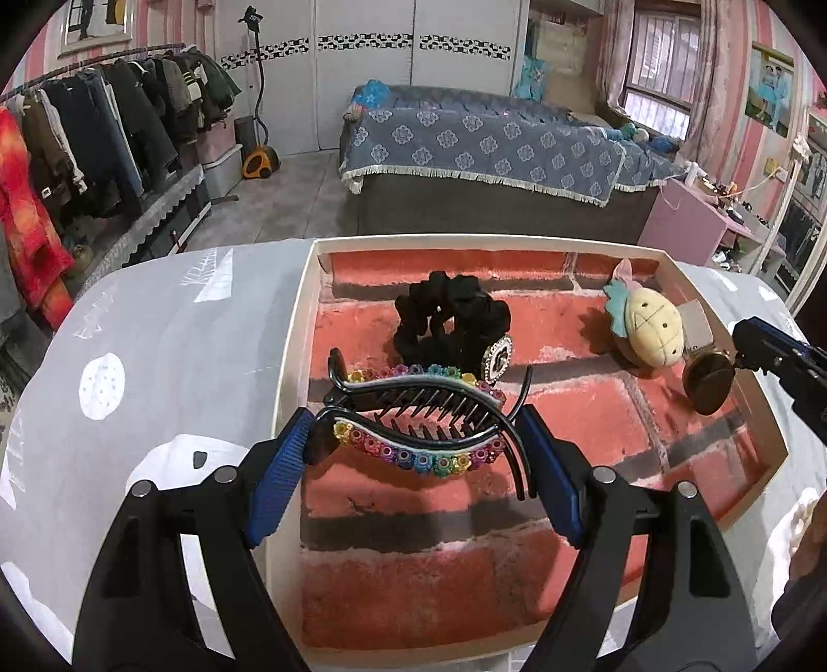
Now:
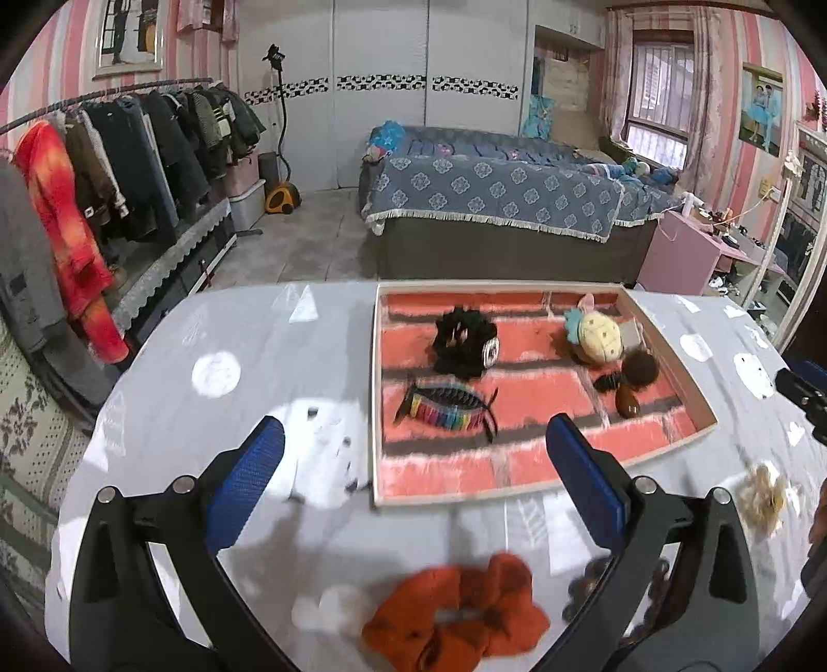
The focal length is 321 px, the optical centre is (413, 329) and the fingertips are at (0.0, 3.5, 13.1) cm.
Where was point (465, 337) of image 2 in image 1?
[451, 328]
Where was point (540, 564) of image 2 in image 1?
out of view
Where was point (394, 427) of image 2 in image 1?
[317, 484]
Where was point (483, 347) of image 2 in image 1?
[487, 350]
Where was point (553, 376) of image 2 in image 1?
[592, 389]
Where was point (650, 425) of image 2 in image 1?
[713, 457]
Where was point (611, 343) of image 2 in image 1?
[674, 339]
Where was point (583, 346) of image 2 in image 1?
[632, 340]
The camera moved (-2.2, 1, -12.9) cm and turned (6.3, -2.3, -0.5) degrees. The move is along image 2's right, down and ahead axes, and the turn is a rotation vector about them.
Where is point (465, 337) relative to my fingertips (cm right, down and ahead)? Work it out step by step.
Same point in image 1: (451, 328)
Lens distortion: small
Corrected for the turn = (451, 328) rotated by (-6.3, 2.3, 0.5) degrees = (464, 364)
Shift in y = 364 − 337 = 27 px
Pixels from centre = 364 − 329 = 35 px
Depth = (focal length × move down − pixels from centre × move ahead) / shift = (321 × 1 − 35 × (-12.9)) / 27 = (321 − (-451.5)) / 27 = 772.5 / 27 = 28.6 cm
Right of the camera = (x − centre x) × depth / focal length = (465 − 413) × 28.6 / 321 = 4.6 cm
Down from the camera = (y − centre y) × depth / focal length = (337 − 329) × 28.6 / 321 = 0.7 cm
From the fingertips = (right, down, depth) − fingertips = (4.6, 0.7, 28.6) − (0.0, 3.5, 13.1) = (4.6, -2.8, 15.5) cm
Between the fingers? no
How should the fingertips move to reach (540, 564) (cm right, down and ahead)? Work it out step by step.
Same point in image 1: out of view, so can't triangulate
Depth by eye ≈ 16.3 cm
Right of the camera ≈ 8.8 cm
Down from the camera ≈ 16.2 cm
From the fingertips = (right, down, depth) − fingertips = (8.8, 16.2, 16.3) − (0.0, 3.5, 13.1) = (8.8, 12.7, 3.2) cm
Between the fingers? no
